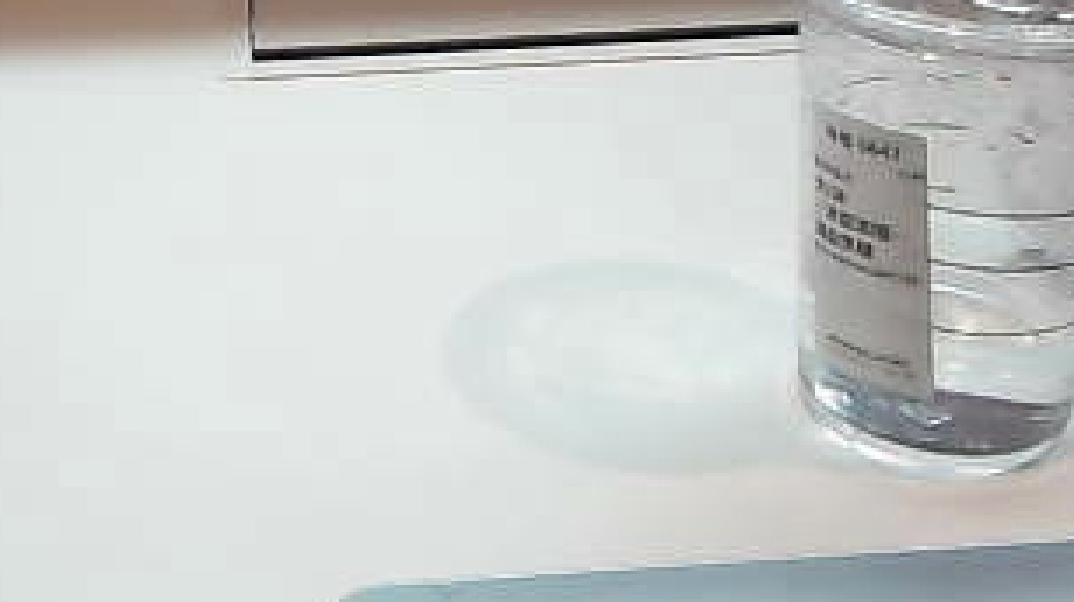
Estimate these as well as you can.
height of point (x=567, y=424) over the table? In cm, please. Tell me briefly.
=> Its height is 0.0 cm.
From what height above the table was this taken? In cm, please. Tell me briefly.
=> It's 24.4 cm up.
